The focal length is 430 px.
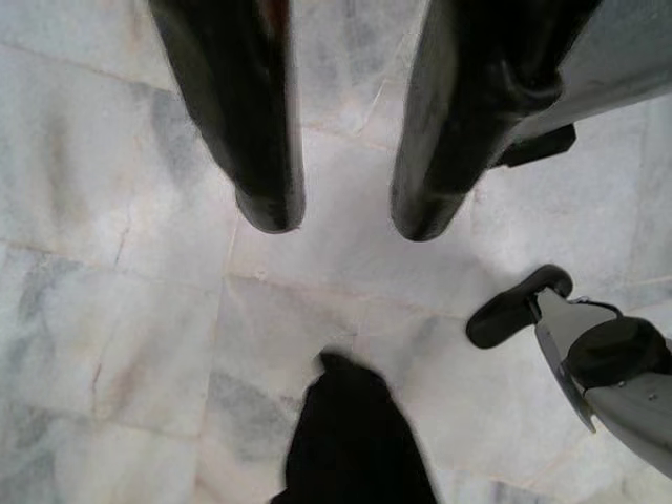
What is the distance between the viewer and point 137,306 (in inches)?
26.59

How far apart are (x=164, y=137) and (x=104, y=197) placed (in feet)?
0.44

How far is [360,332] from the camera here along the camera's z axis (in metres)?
0.67

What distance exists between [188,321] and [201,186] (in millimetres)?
216

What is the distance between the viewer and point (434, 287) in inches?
26.21

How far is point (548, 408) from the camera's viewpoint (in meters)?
0.67

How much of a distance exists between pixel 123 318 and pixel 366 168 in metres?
0.45

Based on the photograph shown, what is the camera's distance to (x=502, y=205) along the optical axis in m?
0.67

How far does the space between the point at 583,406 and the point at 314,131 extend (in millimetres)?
502

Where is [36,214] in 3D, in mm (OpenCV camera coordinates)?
(-471, -48, 665)

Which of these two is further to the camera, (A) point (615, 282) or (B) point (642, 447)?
(A) point (615, 282)

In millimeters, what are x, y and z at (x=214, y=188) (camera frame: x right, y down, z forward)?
(-192, -90, 670)

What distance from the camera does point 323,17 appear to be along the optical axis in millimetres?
671

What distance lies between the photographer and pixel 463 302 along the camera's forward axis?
66.5 cm

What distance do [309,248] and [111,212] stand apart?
1.034 feet

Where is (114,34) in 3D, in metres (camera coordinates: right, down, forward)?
(-0.341, -0.325, 0.652)

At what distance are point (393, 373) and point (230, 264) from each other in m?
0.31

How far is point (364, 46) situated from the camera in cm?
67.0

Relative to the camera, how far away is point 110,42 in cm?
65.2

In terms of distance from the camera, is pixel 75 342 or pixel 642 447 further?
pixel 75 342

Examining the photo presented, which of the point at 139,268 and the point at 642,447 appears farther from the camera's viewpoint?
the point at 139,268
